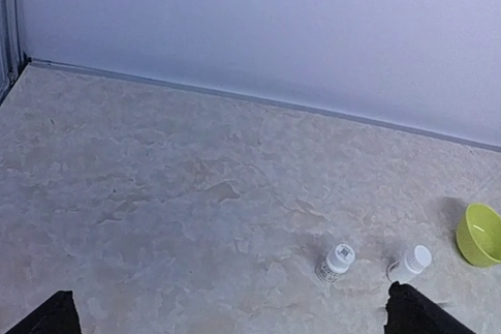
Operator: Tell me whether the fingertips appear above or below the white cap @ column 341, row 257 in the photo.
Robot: below
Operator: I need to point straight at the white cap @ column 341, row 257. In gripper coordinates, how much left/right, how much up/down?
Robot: right 12.3 centimeters / down 19.8 centimeters
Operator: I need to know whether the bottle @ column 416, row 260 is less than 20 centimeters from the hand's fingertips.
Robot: no
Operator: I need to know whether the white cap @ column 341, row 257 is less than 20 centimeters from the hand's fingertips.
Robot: no
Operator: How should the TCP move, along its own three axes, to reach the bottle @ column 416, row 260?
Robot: right 22.5 centimeters / down 21.7 centimeters / forward 21.0 centimeters
